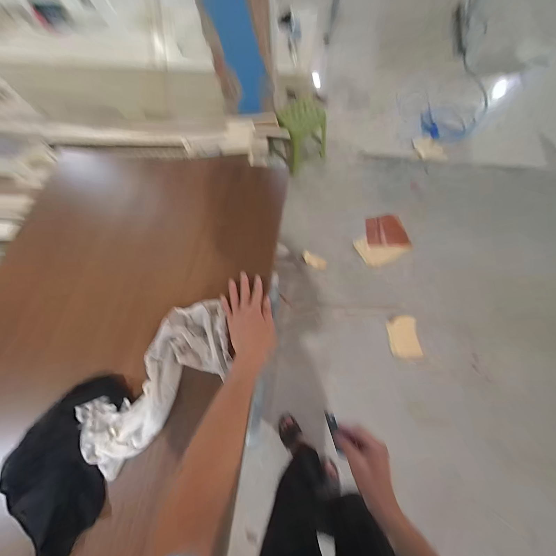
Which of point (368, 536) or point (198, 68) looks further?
point (198, 68)

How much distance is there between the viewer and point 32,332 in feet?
1.789

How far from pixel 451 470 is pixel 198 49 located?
3.029m

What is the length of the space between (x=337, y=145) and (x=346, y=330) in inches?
50.13

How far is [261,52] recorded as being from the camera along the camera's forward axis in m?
1.221

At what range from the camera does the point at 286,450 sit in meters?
1.118

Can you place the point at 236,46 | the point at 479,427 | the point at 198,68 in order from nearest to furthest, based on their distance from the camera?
the point at 479,427 → the point at 236,46 → the point at 198,68

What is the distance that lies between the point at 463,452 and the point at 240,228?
1.562m

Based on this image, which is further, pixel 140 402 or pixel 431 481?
pixel 431 481

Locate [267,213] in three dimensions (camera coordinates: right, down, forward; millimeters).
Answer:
(-28, -167, 612)

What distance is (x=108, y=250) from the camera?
61.9 cm

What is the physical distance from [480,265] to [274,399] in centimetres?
117.3

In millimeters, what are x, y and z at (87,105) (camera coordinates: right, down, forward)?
(-1523, -1378, 1881)

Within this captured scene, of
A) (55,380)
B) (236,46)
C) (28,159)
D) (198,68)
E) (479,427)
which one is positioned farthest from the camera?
(198,68)

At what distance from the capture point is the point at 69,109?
1.885 metres

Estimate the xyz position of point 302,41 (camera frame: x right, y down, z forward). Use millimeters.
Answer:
(157, -1506, 1501)

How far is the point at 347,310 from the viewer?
4.763ft

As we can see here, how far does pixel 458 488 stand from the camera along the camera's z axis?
3.841 feet

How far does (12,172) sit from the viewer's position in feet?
4.397

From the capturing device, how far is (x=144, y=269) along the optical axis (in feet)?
2.010

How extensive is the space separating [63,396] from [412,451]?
1613mm

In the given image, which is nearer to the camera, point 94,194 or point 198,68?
point 94,194

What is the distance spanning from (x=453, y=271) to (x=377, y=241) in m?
0.441
